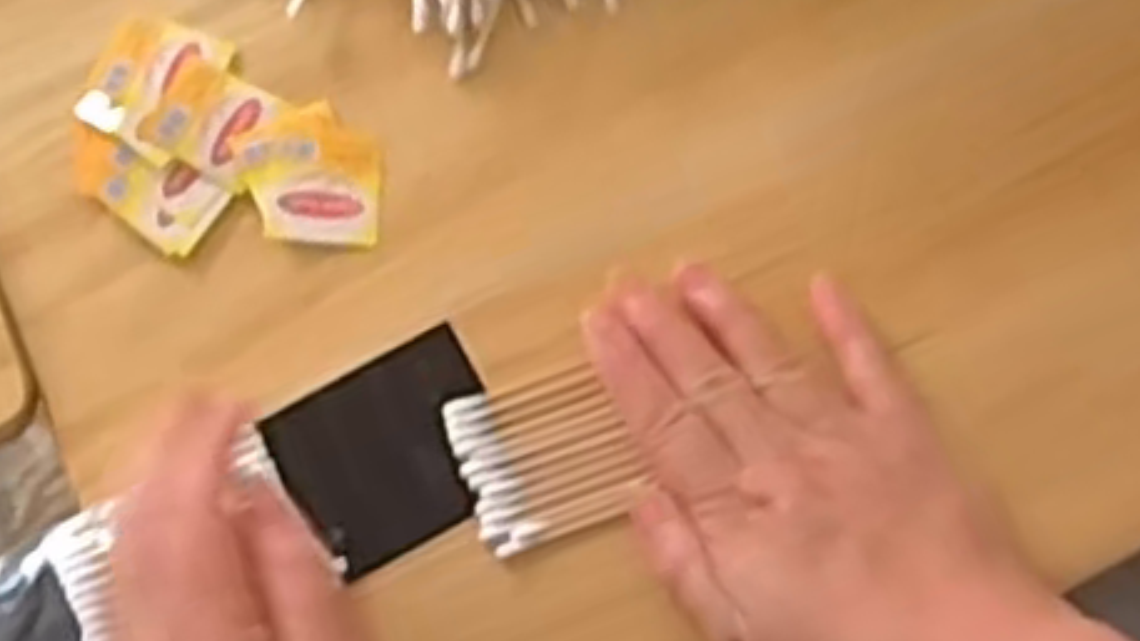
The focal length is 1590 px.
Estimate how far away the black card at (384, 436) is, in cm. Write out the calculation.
Edges: (285, 491), (482, 384)
Physical size ~ 7.2 cm
Apparent size = sqrt((482 - 285)**2 + (491 - 384)**2) = 224 px
Depth = focal length * physical size / apparent size = 1590 * 7.2 / 224 = 51.1 cm
